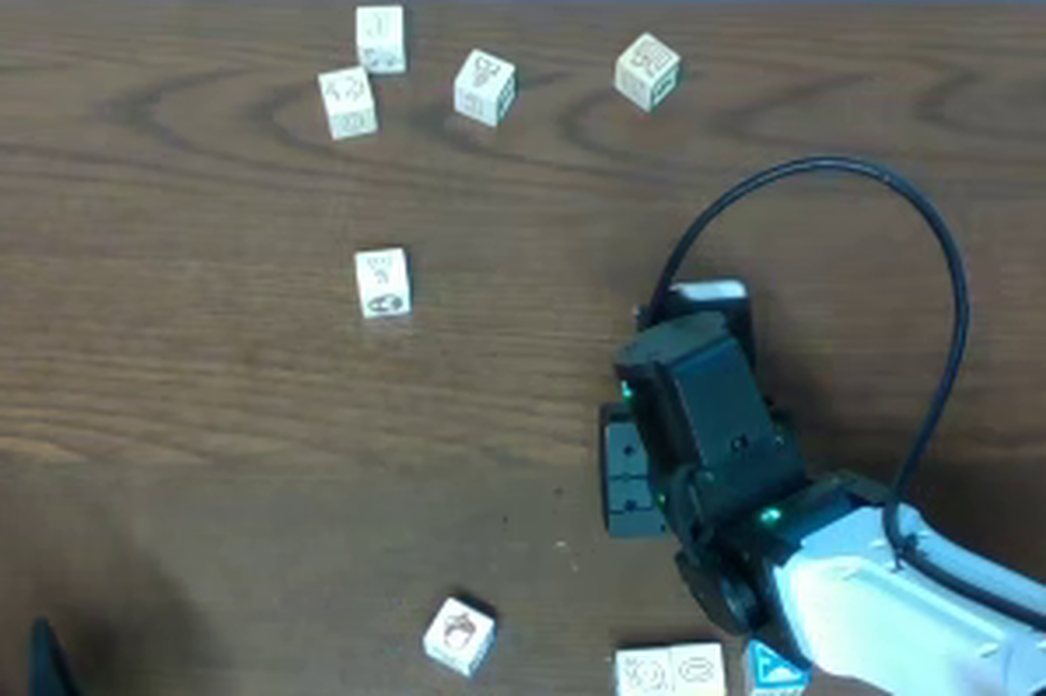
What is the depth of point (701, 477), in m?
0.72
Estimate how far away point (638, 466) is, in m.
0.85
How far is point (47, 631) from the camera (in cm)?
73.9
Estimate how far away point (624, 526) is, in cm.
86.0
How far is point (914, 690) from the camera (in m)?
0.61
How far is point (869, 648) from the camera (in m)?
0.63
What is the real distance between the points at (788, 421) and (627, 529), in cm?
10.3
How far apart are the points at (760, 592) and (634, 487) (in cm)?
17.8
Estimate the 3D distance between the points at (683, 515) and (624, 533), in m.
0.10
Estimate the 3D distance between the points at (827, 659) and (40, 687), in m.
0.34
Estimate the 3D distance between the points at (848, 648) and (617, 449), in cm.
23.5
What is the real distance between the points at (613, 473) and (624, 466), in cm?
0.7
